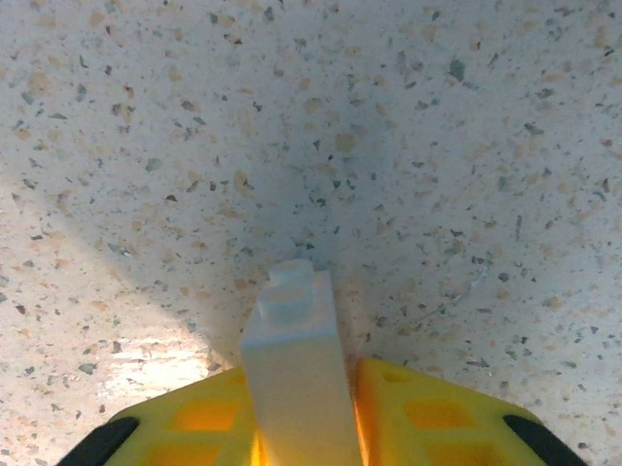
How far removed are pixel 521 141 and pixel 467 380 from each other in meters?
0.058

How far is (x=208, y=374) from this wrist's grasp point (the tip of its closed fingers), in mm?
27

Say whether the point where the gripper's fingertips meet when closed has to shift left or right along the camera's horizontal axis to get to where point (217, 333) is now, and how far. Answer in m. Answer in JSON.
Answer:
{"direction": "left", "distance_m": 0.024}

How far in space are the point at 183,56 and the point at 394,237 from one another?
5.9cm

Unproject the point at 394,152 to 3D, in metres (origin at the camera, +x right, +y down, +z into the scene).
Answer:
(0.018, -0.018, 0.082)

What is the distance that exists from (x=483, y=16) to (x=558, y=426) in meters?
0.100

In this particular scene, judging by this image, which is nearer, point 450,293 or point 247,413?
point 247,413

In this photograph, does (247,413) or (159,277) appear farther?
(159,277)

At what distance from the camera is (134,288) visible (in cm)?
8.9

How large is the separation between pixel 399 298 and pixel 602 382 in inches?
2.22

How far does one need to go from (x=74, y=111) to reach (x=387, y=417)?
0.286 ft

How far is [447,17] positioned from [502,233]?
47 millimetres

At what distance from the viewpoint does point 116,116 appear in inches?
3.17

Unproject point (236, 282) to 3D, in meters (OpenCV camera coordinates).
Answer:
(-0.018, 0.011, 0.089)

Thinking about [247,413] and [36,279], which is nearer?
[247,413]

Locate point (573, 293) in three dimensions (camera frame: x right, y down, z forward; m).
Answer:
(0.062, 0.013, 0.089)

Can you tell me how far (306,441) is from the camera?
2.81 inches

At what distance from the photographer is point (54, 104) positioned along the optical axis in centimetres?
8.0

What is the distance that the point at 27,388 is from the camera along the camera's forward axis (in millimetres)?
95

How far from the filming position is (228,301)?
0.090 metres

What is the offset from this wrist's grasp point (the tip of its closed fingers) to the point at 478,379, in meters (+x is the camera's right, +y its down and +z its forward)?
(0.040, 0.001, 0.001)

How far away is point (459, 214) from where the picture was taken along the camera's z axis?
0.278ft

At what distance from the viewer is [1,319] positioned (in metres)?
0.091

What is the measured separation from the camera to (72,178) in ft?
0.274
